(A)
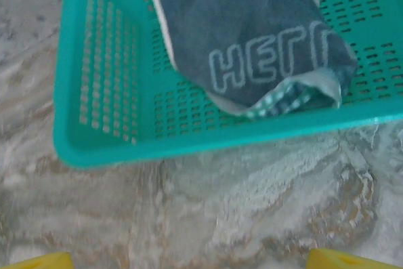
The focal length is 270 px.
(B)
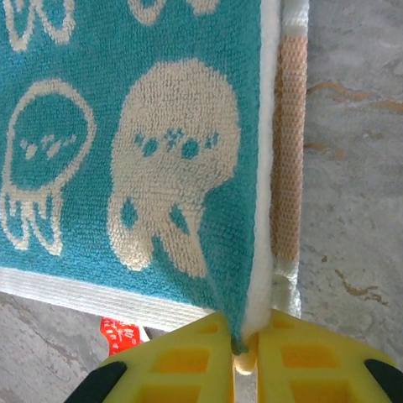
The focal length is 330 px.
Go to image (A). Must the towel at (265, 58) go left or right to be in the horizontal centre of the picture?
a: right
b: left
b: left

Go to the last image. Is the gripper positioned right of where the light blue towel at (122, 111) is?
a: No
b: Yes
b: Yes

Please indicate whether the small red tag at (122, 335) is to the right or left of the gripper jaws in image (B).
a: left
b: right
a: left

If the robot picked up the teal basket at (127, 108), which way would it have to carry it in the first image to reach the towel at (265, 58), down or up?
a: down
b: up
b: up

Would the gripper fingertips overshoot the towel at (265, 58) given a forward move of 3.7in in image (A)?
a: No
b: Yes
a: No

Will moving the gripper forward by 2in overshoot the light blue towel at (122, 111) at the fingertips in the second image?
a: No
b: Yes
b: Yes

